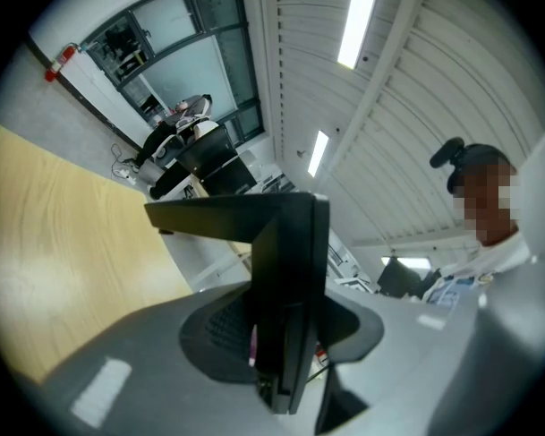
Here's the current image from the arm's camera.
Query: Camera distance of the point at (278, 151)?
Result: around 3.95 metres
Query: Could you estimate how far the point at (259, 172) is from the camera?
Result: around 3.59 metres
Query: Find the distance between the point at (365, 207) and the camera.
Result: around 2.27 metres
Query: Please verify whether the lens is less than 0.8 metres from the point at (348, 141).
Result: no
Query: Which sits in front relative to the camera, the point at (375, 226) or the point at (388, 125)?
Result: the point at (388, 125)
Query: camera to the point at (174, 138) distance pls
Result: around 1.23 metres
